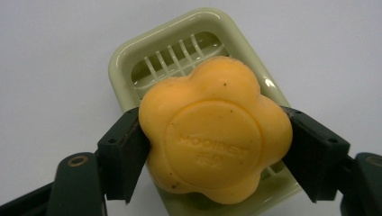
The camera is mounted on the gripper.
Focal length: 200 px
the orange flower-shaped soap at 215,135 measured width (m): 0.05
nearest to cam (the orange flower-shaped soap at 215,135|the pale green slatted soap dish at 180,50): orange flower-shaped soap
